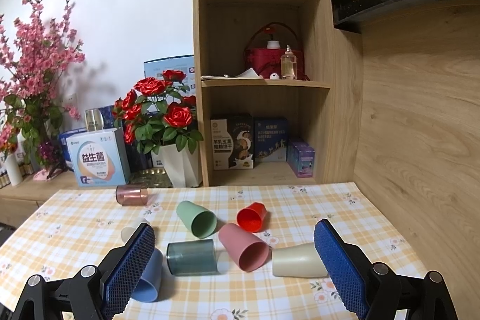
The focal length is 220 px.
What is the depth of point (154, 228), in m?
0.530
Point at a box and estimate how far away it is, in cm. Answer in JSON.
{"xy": [231, 132], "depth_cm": 87.3}
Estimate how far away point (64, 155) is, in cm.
96.9
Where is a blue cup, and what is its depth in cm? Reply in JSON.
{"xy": [147, 289], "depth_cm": 33.4}
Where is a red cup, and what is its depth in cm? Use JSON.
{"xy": [254, 254], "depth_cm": 42.6}
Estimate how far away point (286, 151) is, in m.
0.985
